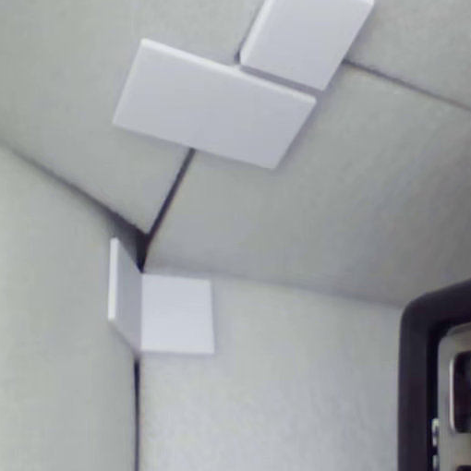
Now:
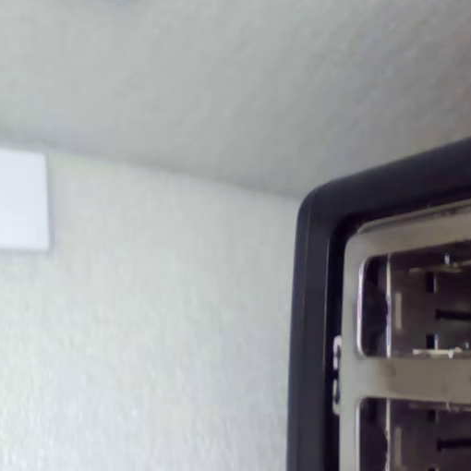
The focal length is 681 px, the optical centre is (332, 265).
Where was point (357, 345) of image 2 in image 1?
[451, 425]
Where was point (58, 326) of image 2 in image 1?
[221, 412]
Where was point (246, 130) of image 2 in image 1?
[357, 256]
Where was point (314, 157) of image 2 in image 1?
[412, 273]
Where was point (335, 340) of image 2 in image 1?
[433, 422]
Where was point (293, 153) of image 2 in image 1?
[394, 271]
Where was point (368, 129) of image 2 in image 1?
[455, 250]
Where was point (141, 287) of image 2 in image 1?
[279, 382]
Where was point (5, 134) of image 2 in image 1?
[181, 268]
